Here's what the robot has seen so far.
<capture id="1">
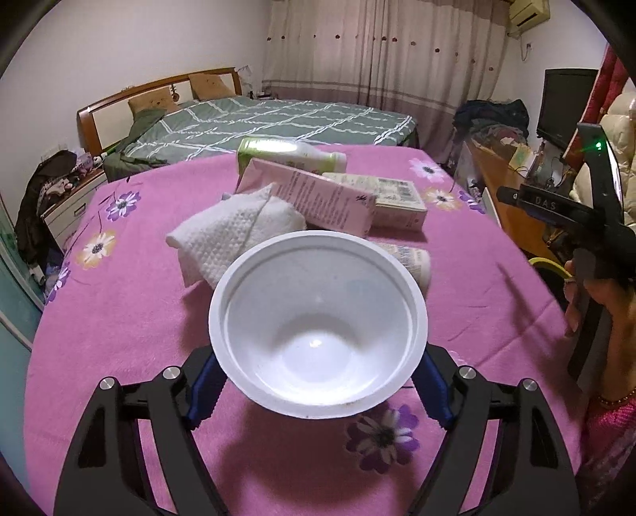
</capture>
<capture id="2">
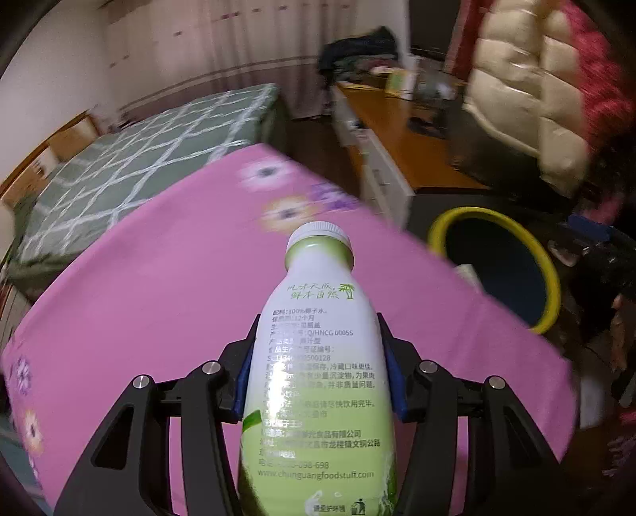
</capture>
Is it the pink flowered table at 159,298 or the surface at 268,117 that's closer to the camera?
The pink flowered table at 159,298
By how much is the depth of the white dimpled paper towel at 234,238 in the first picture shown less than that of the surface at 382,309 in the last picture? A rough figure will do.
2in
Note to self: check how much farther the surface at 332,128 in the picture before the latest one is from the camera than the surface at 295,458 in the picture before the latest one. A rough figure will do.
Approx. 43in
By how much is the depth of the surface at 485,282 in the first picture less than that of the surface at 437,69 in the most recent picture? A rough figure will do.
32in
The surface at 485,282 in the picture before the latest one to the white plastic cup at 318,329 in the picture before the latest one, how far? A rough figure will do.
Approx. 8in
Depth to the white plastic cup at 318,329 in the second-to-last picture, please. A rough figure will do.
Approx. 5in
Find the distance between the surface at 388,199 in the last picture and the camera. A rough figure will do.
Approx. 31in
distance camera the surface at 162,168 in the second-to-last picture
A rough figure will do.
Approx. 13in
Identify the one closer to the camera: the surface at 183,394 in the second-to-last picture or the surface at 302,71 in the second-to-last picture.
The surface at 183,394 in the second-to-last picture
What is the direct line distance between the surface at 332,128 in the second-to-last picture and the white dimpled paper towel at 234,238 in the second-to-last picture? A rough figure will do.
Approx. 50in
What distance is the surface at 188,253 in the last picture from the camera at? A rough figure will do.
Approx. 9in
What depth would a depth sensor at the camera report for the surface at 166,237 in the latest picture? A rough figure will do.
Approx. 10in
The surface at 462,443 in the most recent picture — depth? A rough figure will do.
Approx. 5in
